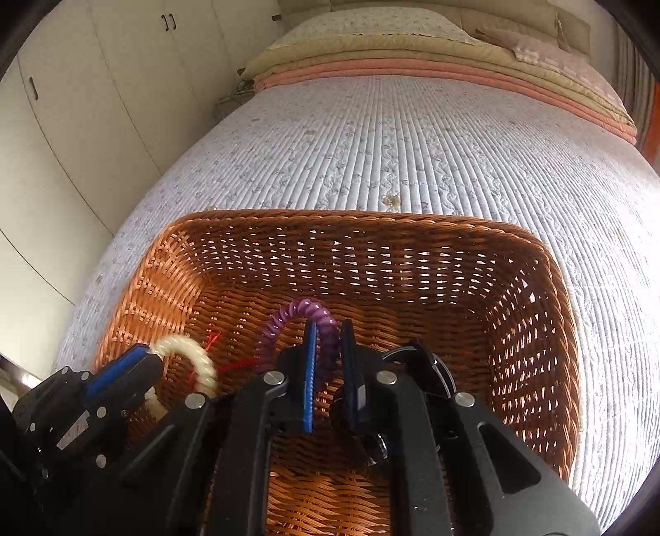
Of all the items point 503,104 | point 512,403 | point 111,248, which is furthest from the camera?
point 503,104

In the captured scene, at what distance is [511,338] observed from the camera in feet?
0.397

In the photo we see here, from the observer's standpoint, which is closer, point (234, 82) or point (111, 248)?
point (111, 248)

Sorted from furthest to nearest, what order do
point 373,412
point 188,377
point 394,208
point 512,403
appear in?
point 394,208 → point 188,377 → point 512,403 → point 373,412

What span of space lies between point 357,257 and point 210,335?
0.402 feet

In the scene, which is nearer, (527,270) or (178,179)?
(527,270)

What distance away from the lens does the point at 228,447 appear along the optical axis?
49 mm

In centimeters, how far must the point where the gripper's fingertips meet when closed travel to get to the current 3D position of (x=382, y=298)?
5.6

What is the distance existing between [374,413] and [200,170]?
17.49 inches

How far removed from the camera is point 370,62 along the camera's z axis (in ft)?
2.038

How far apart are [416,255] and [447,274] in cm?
2.5

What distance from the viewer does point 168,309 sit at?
0.173 metres

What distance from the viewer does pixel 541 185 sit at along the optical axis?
23.5 centimetres

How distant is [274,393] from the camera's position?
0.073 m

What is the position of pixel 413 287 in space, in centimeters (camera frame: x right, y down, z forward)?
(5.4, 1.3, 15.9)

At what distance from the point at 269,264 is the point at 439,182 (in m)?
0.206

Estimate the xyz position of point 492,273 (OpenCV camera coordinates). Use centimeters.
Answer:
(10.2, 0.4, 13.6)

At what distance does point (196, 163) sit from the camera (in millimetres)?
400

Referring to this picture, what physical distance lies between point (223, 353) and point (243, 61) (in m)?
1.893

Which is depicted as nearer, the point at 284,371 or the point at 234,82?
the point at 284,371

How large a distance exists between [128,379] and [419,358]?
14.4 centimetres

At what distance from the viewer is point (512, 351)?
117 millimetres

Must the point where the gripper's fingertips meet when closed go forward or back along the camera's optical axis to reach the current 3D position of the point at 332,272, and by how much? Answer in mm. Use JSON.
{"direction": "forward", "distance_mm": 41}

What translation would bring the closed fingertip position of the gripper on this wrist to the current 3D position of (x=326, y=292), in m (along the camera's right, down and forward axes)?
(-0.003, -0.019, 0.052)

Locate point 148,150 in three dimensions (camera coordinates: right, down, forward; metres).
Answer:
(-0.867, -0.564, 0.897)

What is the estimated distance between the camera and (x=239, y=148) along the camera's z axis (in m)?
0.400

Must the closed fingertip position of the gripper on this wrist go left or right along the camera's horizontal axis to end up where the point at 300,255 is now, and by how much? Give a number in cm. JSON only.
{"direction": "left", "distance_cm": 2.0}
